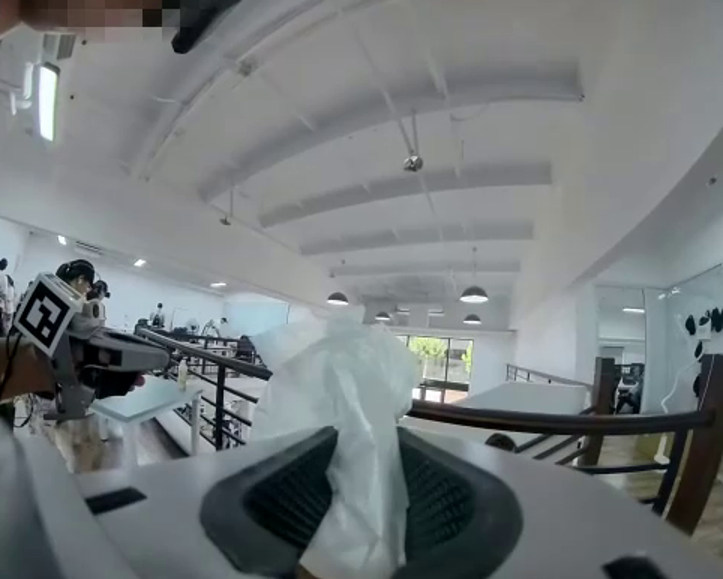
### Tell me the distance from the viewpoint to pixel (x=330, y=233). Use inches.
about 205.7 inches

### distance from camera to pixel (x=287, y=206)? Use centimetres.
about 431.1 centimetres

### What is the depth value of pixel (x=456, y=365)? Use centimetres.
about 641.9 centimetres

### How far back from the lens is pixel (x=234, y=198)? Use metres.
about 3.973 metres

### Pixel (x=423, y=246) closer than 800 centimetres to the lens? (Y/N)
Y

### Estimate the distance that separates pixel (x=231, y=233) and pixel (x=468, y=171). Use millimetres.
about 4696 millimetres

